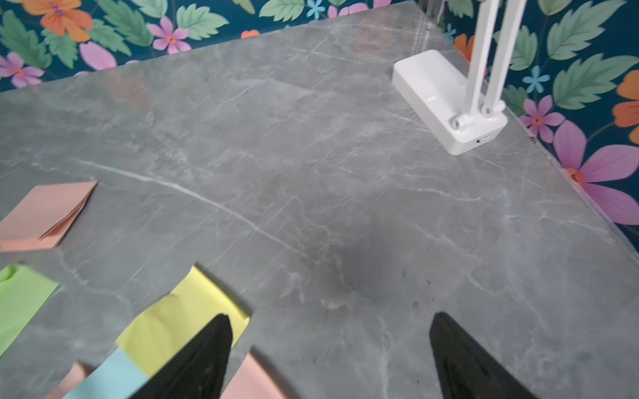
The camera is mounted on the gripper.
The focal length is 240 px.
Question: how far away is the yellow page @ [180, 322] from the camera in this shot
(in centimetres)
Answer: 20.5 cm.

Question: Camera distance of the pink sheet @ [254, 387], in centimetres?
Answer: 18.9 cm.

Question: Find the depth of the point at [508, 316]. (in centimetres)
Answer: 19.3 cm.

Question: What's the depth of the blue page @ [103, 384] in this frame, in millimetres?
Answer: 194 mm.

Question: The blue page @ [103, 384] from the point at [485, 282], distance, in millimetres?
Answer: 322 mm.

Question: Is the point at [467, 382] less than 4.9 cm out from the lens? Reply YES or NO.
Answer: NO.

